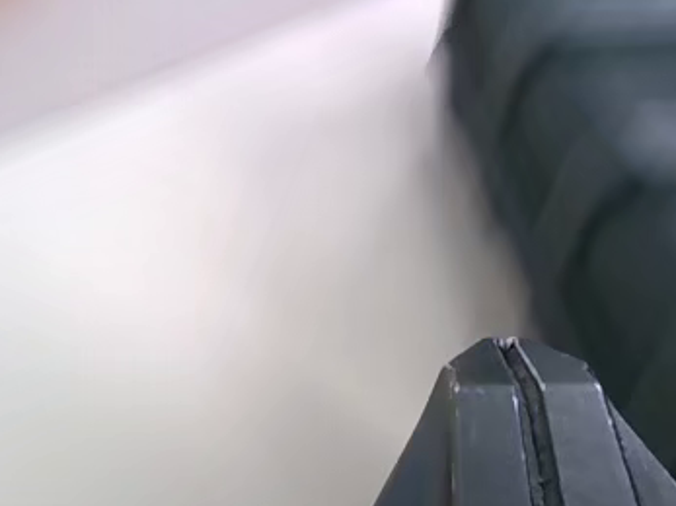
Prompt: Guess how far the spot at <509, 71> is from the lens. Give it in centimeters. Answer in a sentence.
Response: Relative to the camera, the spot at <509, 71> sits at a depth of 17 centimetres.

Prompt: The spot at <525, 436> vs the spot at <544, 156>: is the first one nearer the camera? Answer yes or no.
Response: yes

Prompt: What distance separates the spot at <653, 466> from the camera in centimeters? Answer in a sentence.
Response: The spot at <653, 466> appears at a camera distance of 6 centimetres.

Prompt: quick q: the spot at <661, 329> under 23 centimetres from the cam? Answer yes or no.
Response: yes

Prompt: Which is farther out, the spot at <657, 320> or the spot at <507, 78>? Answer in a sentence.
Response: For the spot at <657, 320> versus the spot at <507, 78>, the deeper object is the spot at <507, 78>.

